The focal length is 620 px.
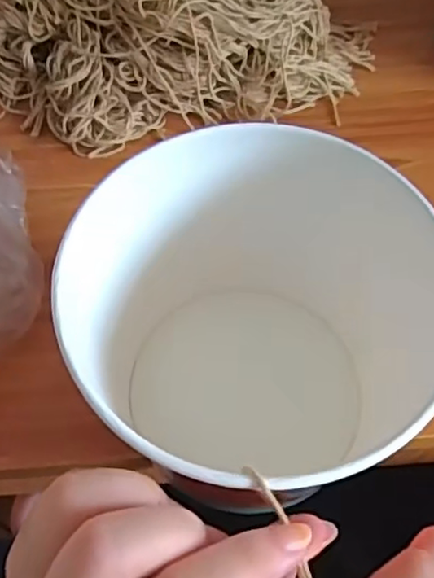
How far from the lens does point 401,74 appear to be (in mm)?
499

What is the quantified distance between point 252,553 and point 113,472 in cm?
5.3

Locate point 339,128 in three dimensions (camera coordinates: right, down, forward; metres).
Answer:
(0.093, -0.122, 0.470)

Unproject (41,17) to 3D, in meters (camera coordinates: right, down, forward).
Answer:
(-0.131, -0.203, 0.449)

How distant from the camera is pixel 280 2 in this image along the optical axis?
442 millimetres

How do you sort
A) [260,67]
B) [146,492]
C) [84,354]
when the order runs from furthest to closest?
[260,67] → [84,354] → [146,492]

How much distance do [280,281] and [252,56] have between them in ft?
0.669

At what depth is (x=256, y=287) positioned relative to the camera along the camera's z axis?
1.138 ft

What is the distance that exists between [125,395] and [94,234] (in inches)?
4.90

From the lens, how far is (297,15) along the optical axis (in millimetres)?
452

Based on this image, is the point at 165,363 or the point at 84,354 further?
the point at 165,363

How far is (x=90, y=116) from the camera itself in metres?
0.443

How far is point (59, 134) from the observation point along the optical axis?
1.471ft

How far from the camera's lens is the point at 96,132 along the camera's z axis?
0.449 metres

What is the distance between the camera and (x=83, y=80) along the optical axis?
44.3 centimetres

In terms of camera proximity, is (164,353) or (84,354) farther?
(164,353)

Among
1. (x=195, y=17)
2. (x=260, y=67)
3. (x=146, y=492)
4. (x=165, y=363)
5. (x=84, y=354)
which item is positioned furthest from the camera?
(x=260, y=67)

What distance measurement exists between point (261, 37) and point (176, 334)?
23.0 cm

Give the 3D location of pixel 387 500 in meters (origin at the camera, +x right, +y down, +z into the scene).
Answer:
(0.131, 0.163, 0.497)

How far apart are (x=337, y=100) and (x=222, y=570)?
1.281ft

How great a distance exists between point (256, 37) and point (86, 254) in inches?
10.10

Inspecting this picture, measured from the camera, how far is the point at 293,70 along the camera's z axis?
46.1 centimetres

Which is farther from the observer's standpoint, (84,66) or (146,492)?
(84,66)
